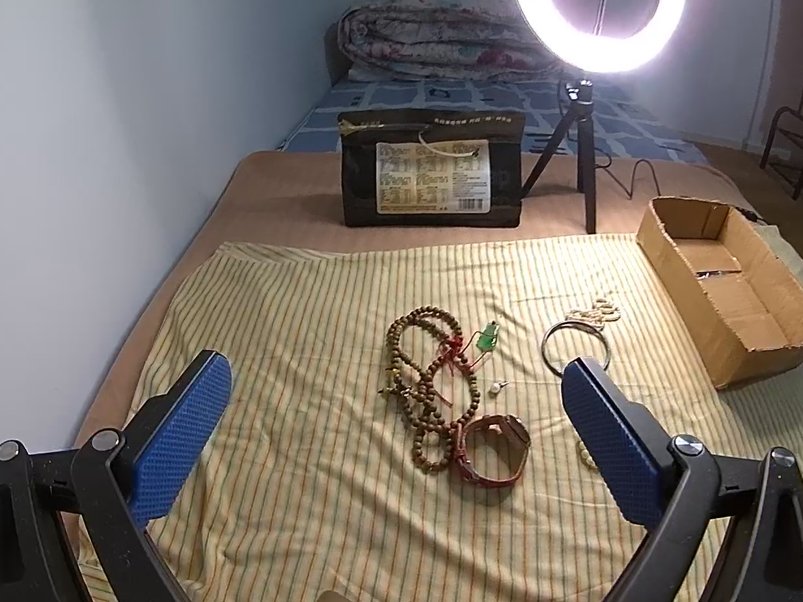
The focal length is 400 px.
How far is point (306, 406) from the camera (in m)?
0.315
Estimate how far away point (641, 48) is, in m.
0.397
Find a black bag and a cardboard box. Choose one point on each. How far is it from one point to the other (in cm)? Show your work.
Black bag: pixel (410, 168), depth ≈ 50.8 cm
Cardboard box: pixel (688, 245), depth ≈ 44.5 cm
Gap across the image ≈ 40.0 cm
Depth gap = 50.8 - 44.5 = 6.3 cm
Total distance = √(gap across the image² + depth gap²) = √(40.0² + 6.3²) = 40.5 cm
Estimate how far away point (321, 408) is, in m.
0.312
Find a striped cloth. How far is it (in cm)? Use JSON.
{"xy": [305, 497], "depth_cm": 24.9}
